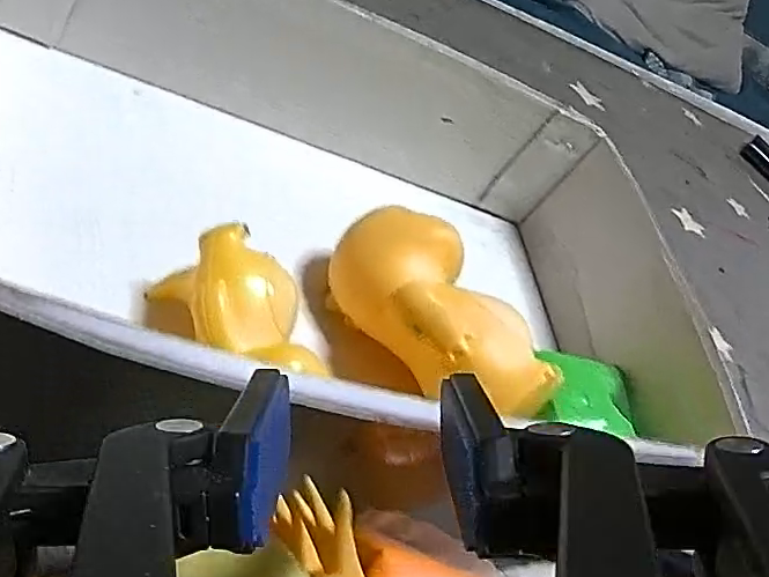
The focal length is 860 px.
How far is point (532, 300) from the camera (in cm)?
38.8
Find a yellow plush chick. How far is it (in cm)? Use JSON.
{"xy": [397, 260], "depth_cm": 28.9}
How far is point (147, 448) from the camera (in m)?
0.099
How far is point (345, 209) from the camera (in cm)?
36.1
